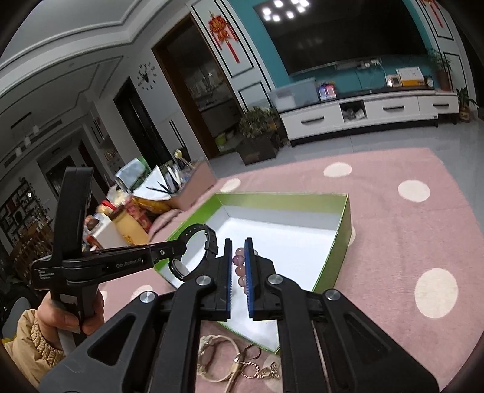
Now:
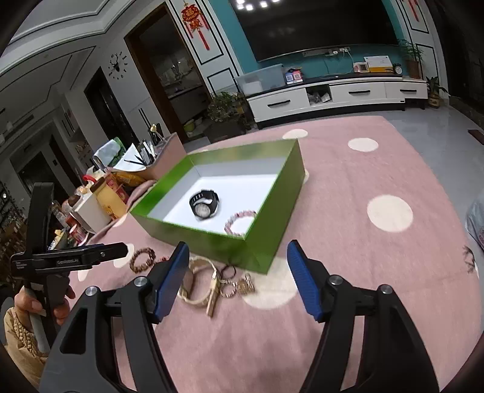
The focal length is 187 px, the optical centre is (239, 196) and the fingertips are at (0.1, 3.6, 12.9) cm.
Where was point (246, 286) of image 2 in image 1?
[270, 374]
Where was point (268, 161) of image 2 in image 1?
[311, 214]
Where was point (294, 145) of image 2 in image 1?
[346, 203]
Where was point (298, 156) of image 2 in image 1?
[348, 214]
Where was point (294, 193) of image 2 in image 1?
[340, 261]
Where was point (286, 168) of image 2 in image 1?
[339, 236]
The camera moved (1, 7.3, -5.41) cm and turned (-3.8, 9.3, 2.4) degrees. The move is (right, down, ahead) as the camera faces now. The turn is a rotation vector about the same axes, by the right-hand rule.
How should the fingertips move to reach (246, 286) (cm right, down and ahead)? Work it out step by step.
Same point in image 1: (270, 374)
Lens distortion: too large to triangulate
Depth by eye ≈ 19.6 cm
Right of the camera ≈ 0.8 cm
Down from the camera ≈ 10.3 cm
From the fingertips = (right, down, depth) - fingertips = (0.8, 10.3, 19.6) - (0.1, 3.6, 12.9) = (0.7, 6.7, 6.7) cm
Would the fingertips close on that exact spot? no
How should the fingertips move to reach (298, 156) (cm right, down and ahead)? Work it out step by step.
Same point in image 1: (348, 214)
Lens distortion: too large to triangulate
Depth by eye ≈ 28.7 cm
Right of the camera ≈ 9.6 cm
Down from the camera ≈ -6.4 cm
From the fingertips = (right, down, depth) - fingertips = (9.6, -6.4, 28.7) - (0.1, 3.6, 12.9) = (9.5, -10.0, 15.8) cm
Would the fingertips close on that exact spot? no
